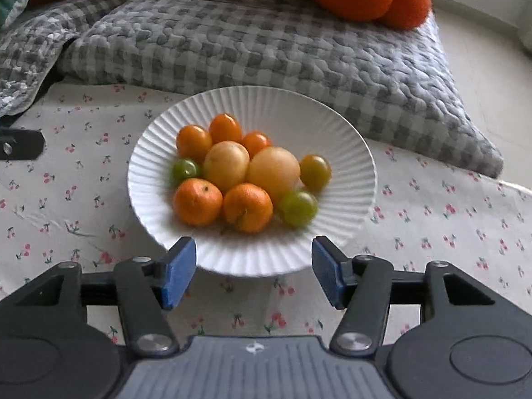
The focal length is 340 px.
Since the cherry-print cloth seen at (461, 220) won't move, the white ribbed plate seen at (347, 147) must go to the right in the image to meet it.
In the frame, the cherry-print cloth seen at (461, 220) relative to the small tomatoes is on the right.
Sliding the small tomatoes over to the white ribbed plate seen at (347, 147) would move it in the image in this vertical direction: up.
